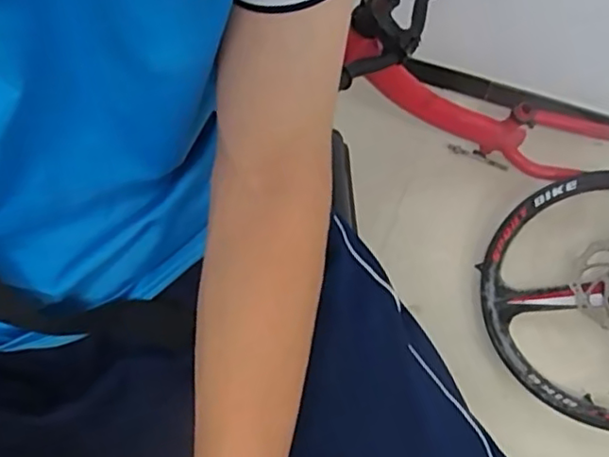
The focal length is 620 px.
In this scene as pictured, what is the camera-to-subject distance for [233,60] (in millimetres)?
309

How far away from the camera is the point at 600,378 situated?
98.7cm

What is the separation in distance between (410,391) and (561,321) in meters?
0.698

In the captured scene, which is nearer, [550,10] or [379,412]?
[379,412]

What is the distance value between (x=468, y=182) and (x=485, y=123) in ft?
0.371

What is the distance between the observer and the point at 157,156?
14.88 inches

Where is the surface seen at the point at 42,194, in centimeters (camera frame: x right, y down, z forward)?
(-15.1, -1.9, 36.2)

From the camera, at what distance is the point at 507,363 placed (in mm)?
944

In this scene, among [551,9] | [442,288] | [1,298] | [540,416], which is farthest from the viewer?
[442,288]

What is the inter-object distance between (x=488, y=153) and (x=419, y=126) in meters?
0.131

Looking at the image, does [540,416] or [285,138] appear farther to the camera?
[540,416]

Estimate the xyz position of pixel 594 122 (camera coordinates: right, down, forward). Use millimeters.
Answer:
(505, -183, 1094)

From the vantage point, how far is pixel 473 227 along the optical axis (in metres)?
1.069

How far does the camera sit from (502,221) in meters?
1.053

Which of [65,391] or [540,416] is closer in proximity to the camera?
[65,391]

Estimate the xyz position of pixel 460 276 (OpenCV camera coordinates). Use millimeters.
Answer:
(261, 81, 1039)

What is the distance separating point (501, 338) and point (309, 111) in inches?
29.19

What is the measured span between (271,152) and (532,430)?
2.564 ft

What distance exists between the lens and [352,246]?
491 mm

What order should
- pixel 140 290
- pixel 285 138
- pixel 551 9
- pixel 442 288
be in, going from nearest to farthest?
pixel 285 138 < pixel 140 290 < pixel 551 9 < pixel 442 288

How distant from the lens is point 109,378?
456 millimetres

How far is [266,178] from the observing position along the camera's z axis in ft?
1.102

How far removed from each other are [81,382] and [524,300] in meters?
0.706
